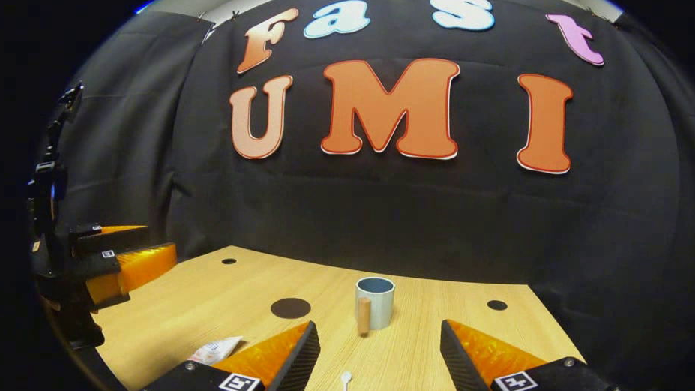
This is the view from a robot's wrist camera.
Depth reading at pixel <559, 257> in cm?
43.7 centimetres
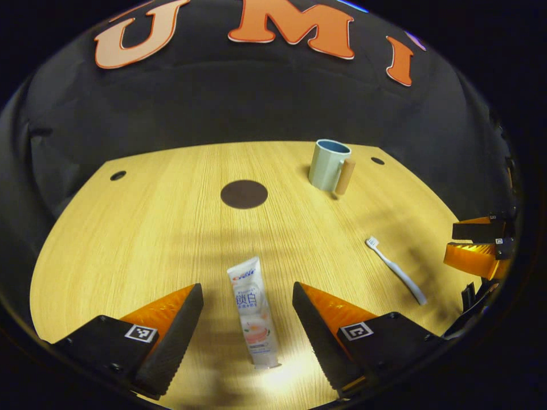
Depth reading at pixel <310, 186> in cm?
34.6 centimetres
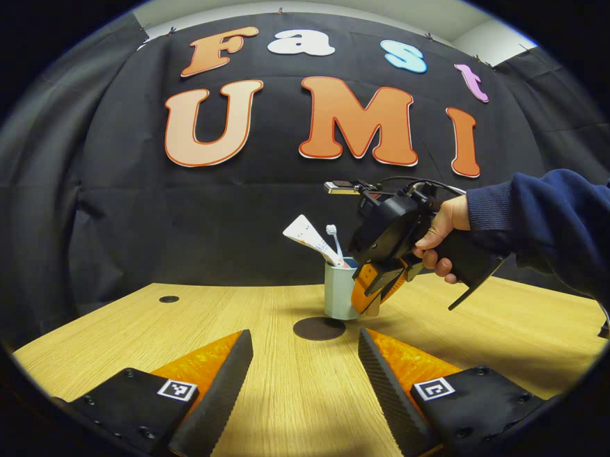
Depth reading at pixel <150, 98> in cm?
45.7 centimetres
